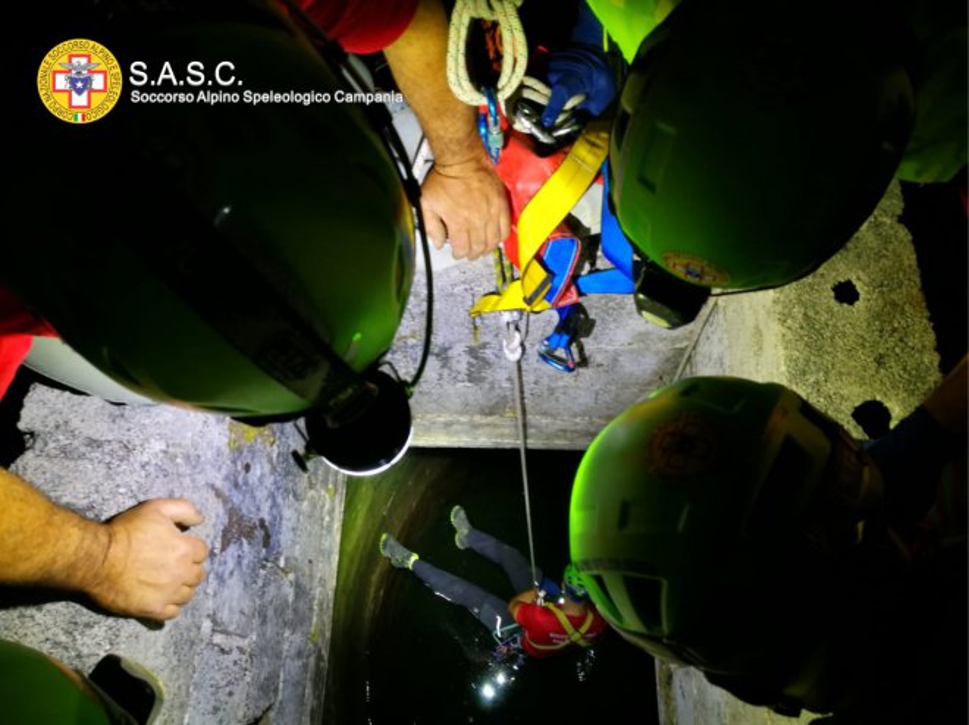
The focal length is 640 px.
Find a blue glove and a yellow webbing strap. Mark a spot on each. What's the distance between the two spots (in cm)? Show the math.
Blue glove: pixel (579, 81), depth: about 88.1 cm
Yellow webbing strap: pixel (549, 220), depth: about 95.1 cm
Gap across the image: about 18.0 cm
Depth gap = 95.1 - 88.1 = 7.0 cm
Total distance = sqrt(gap across the image^2 + depth gap^2) = sqrt(18.0^2 + 7.0^2) = 19.3 cm
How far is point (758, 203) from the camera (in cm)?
69.7
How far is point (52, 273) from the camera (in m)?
0.512
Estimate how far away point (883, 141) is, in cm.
69.3
